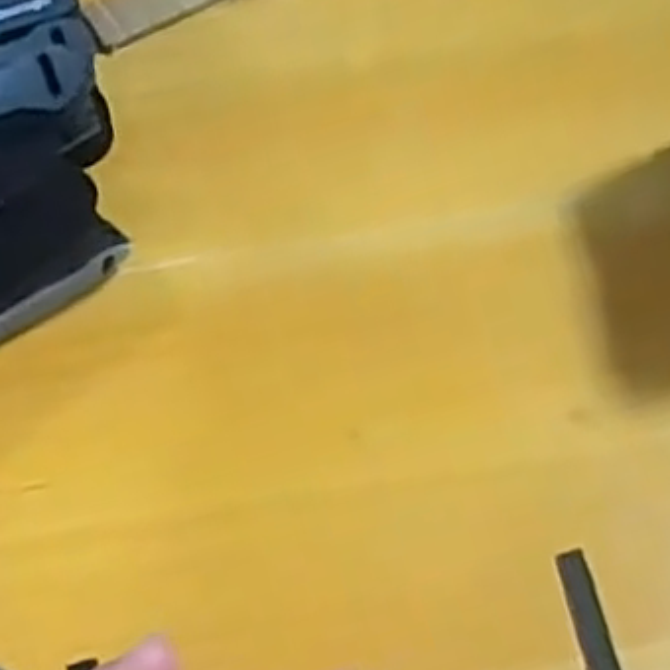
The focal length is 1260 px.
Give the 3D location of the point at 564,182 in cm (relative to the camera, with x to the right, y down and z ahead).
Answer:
(9.1, -6.1, 50.8)

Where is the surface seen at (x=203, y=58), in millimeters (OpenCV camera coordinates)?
(-58, -122, 548)

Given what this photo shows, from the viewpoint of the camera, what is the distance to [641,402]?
0.465m

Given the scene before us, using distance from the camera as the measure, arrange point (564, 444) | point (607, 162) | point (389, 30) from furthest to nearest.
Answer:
point (389, 30) > point (607, 162) > point (564, 444)

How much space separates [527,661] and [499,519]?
0.047m

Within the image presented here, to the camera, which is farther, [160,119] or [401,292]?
[160,119]

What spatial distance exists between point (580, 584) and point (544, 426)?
0.057 metres

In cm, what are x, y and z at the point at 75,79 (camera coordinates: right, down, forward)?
(-10.0, -9.9, 47.6)

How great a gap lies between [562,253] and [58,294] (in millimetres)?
193

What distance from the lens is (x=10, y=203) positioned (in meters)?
0.473

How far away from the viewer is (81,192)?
0.475 meters

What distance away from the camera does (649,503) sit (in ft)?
1.452

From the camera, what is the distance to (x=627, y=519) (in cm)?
43.7

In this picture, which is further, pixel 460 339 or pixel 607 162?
pixel 607 162

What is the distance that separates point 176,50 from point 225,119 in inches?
1.80

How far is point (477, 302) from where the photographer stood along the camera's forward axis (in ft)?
1.544

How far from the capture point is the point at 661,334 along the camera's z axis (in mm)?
480

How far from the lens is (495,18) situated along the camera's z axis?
0.575 metres

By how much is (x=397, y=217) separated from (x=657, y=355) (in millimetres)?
110

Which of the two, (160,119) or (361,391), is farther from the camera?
(160,119)

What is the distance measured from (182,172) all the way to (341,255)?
0.080 m

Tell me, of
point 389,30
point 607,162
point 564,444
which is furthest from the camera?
point 389,30

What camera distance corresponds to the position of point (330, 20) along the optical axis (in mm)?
567
